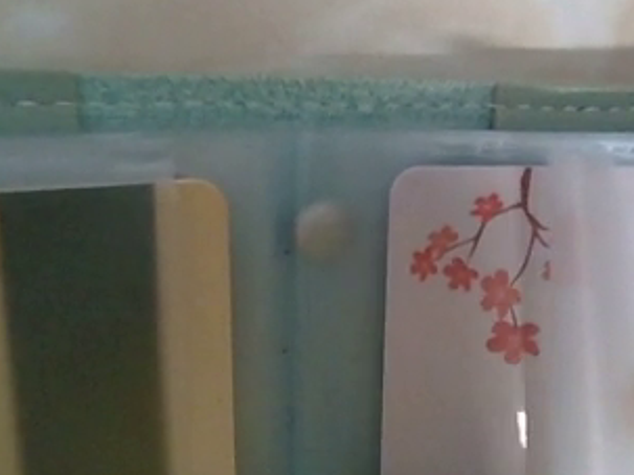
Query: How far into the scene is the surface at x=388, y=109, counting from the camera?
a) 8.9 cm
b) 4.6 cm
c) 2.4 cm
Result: a
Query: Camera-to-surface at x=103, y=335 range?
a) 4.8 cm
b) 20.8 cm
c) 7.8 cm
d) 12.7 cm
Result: c
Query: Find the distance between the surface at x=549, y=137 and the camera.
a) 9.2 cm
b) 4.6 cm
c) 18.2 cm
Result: a
